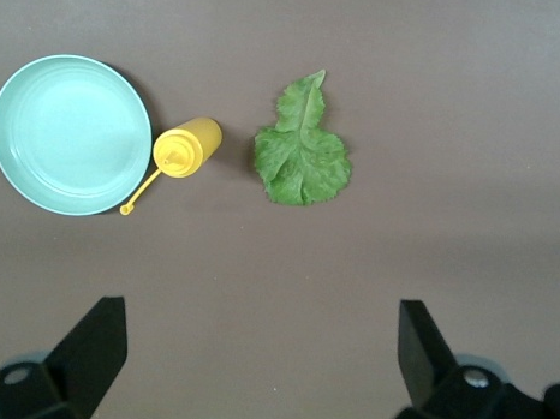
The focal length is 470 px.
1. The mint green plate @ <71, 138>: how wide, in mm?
198
